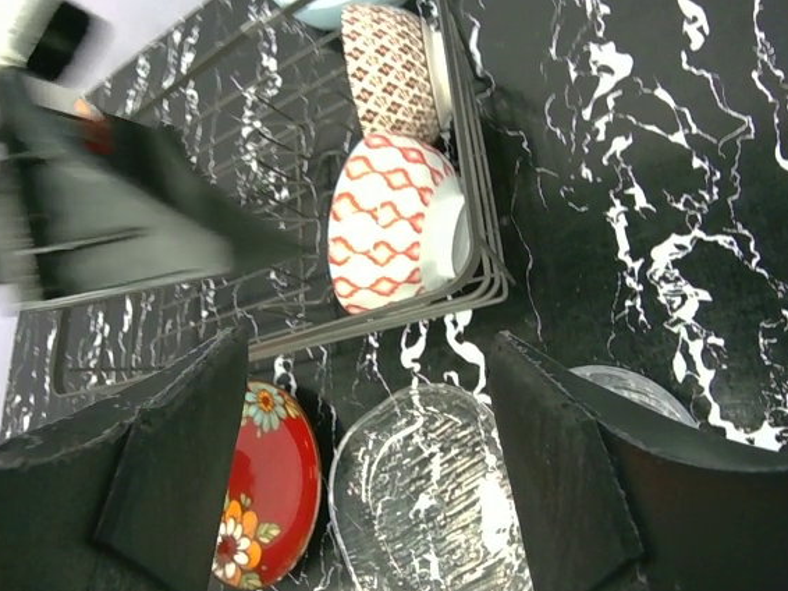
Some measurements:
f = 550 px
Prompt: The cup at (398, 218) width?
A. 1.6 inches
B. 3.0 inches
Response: B. 3.0 inches

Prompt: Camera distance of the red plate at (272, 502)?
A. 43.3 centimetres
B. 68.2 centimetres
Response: A. 43.3 centimetres

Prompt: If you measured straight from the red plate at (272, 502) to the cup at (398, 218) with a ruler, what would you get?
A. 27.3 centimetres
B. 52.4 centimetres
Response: A. 27.3 centimetres

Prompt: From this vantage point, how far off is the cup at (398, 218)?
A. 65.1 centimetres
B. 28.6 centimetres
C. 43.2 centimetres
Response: B. 28.6 centimetres

